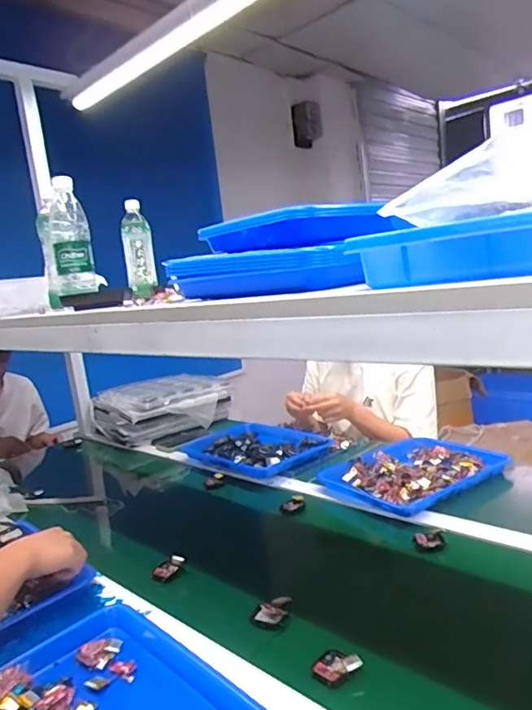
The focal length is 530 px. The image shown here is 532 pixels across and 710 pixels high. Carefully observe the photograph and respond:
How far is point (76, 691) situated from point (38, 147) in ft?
4.251

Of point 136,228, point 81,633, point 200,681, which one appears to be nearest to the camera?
point 200,681

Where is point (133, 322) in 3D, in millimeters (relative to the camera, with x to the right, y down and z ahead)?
(-149, -36, 594)

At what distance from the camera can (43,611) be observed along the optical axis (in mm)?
724

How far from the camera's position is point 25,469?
1678 millimetres

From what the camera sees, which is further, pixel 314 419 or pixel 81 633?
pixel 314 419

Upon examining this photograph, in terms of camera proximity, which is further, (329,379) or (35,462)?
(35,462)

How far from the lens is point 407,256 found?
40.5cm

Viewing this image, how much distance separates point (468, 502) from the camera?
943 millimetres

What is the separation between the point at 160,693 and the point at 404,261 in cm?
51.4

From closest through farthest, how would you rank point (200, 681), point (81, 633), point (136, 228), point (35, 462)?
1. point (200, 681)
2. point (81, 633)
3. point (136, 228)
4. point (35, 462)

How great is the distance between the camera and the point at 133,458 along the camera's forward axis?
1.448 meters

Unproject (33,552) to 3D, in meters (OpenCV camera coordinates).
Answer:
(-0.306, 0.260, 0.694)

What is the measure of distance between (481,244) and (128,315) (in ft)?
1.317

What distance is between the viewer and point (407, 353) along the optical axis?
1.279 ft

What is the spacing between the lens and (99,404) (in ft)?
5.105

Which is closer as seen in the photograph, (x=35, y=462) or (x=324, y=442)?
(x=324, y=442)

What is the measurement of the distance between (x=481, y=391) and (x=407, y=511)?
194.9cm

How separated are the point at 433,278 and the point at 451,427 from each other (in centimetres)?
221.5

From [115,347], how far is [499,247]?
0.461 m

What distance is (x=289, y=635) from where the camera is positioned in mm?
634

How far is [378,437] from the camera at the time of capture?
1.286 m

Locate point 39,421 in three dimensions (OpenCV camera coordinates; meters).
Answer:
(-0.848, 0.248, 1.974)
